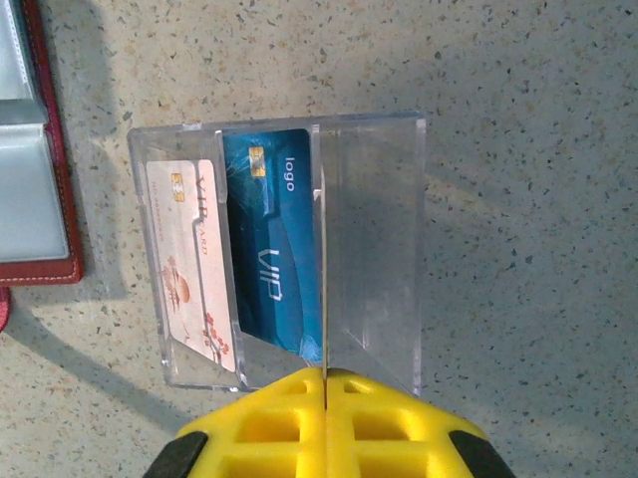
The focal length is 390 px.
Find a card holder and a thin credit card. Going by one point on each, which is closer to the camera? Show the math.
Card holder: at (41, 253), depth: about 18.3 cm
Thin credit card: at (266, 163), depth: about 13.6 cm
Comparison: 13.6 < 18.3
Closer to the camera: thin credit card
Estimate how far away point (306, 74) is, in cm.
17.5
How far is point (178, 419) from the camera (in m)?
0.215
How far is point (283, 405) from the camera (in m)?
0.071
